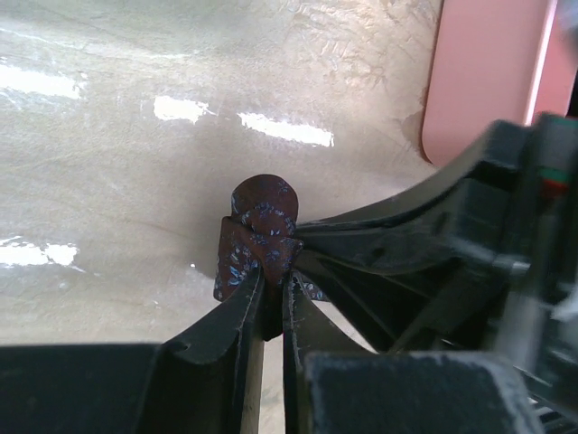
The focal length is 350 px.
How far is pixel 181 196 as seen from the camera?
19.2 centimetres

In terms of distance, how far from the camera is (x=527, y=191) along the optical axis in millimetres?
87

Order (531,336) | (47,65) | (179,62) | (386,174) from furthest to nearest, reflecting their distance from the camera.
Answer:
(386,174)
(179,62)
(47,65)
(531,336)

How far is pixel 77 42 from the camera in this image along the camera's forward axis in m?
0.160

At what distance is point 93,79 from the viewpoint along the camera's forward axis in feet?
0.542

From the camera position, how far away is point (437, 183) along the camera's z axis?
0.388 ft

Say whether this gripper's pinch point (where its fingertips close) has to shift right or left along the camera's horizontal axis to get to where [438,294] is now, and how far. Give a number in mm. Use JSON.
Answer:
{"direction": "right", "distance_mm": 49}

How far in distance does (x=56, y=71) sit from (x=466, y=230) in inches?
7.14

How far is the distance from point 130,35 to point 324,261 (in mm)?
143

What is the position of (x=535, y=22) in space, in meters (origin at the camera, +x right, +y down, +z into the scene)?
(0.121, -0.100, 0.176)

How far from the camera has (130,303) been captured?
19.0 centimetres

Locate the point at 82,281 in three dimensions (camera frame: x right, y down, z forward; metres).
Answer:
(-0.108, 0.031, 0.178)

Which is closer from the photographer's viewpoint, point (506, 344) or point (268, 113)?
point (506, 344)

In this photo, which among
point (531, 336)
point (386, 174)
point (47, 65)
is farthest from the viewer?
point (386, 174)

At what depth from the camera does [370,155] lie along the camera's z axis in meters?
0.241

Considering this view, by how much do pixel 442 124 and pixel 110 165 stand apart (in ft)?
0.665

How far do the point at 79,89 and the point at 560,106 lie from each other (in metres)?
0.273

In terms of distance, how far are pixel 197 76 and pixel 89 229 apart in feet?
0.314

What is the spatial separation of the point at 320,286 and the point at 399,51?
0.171 meters

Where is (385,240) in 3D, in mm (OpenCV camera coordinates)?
(31, 7, 122)

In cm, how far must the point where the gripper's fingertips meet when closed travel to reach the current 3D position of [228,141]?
8.9

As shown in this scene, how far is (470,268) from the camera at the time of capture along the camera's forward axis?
0.085 meters

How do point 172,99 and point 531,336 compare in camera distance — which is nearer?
point 531,336

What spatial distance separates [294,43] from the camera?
0.204 metres

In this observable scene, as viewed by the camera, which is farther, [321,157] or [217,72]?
[321,157]

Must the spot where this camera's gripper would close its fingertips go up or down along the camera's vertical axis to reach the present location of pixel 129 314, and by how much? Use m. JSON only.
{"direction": "down", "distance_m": 0.027}

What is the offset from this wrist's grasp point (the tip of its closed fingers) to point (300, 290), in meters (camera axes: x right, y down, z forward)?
(0.010, -0.001, -0.030)
